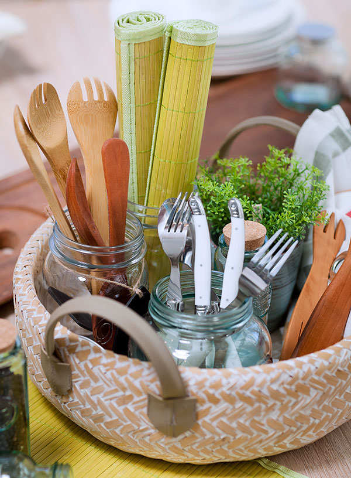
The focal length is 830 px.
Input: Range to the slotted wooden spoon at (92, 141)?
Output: 34.0 in.
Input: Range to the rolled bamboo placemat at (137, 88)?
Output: 34.6 in.
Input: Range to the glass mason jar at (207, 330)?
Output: 29.8 in.
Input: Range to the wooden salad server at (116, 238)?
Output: 33.2 in.
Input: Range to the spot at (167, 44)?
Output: 33.7 in.
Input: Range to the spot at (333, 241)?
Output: 37.1 in.
